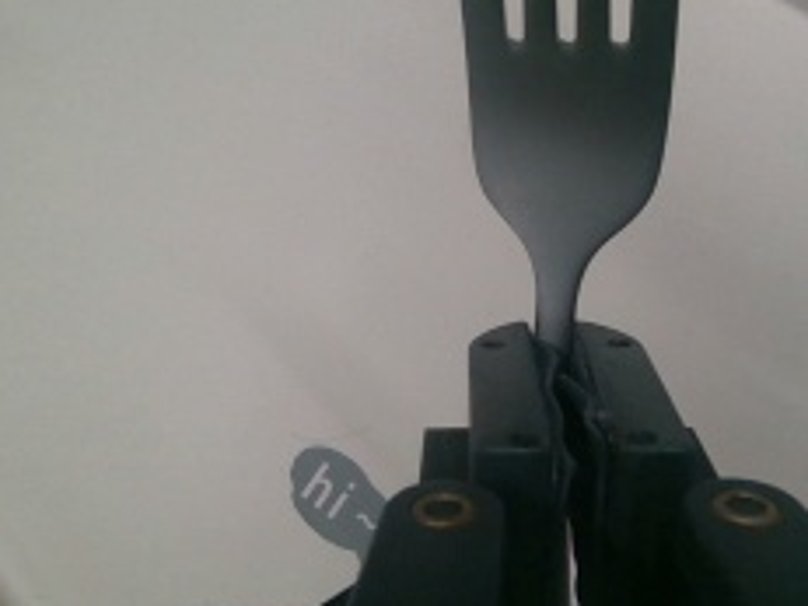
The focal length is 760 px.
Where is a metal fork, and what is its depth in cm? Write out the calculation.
Location: (571, 99)
Opposite edges: (473, 136), (662, 136)
Apparent size = 662 - 473 = 189 px
Actual size ≈ 2.5 cm
Distance from the camera = focal length × actual size / apparent size = 760 × 2.5 / 189 = 10.1 cm
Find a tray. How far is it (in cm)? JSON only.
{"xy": [134, 257], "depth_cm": 22.0}
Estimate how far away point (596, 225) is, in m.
0.104
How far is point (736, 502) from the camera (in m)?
0.071
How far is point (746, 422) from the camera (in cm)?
17.4
